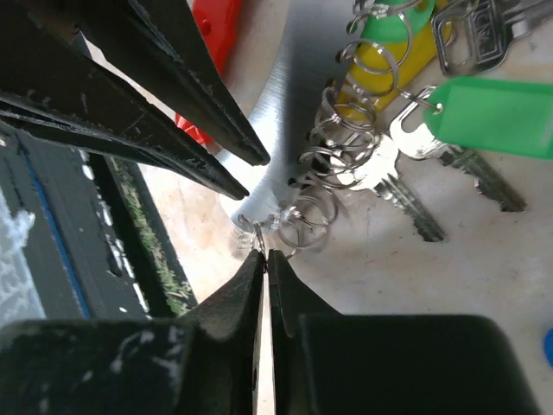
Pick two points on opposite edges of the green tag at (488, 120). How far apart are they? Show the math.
Physical size ~ 2.2 cm
Edges: (486, 148), (493, 80)
Size in pixels = sqrt((493 - 486)**2 + (148 - 80)**2) = 68 px
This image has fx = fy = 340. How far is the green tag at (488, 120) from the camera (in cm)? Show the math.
Distance = focal length * physical size / size in pixels = 340 * 2.2 / 68 = 11.0 cm
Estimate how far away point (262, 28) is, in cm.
14.9
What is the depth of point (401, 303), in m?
0.135
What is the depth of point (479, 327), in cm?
3.4
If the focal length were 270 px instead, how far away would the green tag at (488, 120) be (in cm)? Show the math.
Distance = focal length * physical size / size in pixels = 270 * 2.2 / 68 = 8.7 cm
